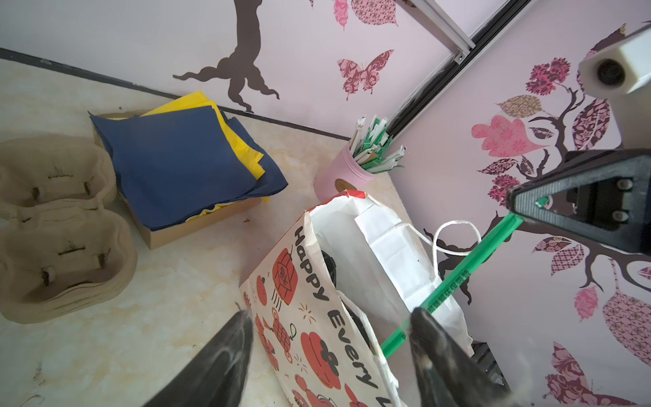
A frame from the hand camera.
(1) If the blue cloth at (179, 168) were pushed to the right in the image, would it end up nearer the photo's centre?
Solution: Yes
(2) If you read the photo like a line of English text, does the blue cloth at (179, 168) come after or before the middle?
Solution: Before
